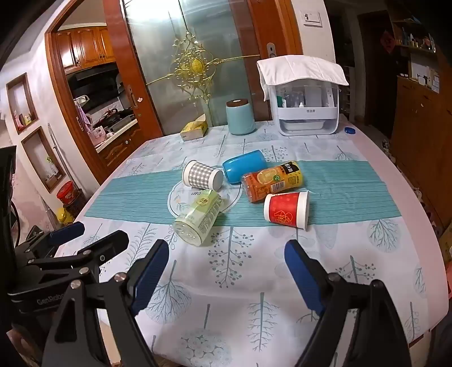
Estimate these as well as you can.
The real-world width of the teal jar is close to 0.106 m.
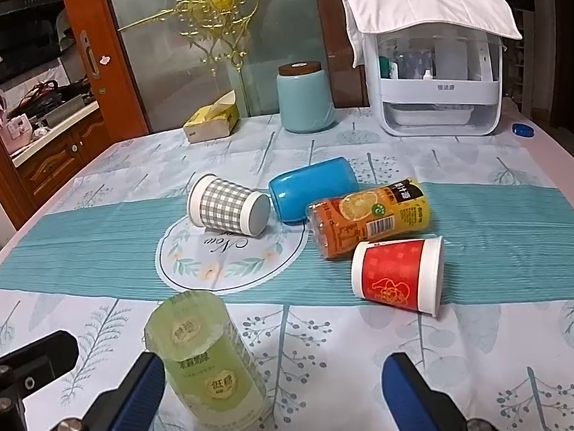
The real-world width of the red cup at <399, 273> is close to 0.057 m.
